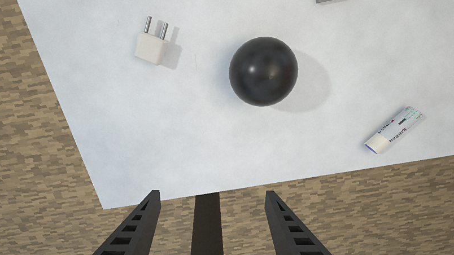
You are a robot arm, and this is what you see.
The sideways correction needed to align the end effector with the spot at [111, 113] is 13.3 cm left.
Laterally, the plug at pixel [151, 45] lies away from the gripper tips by 6.9 cm left.
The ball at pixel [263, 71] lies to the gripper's right.
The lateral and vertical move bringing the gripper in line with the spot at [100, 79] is 14.0 cm left and 4.1 cm up.
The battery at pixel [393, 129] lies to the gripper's right.
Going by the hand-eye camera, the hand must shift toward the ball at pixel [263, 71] up.
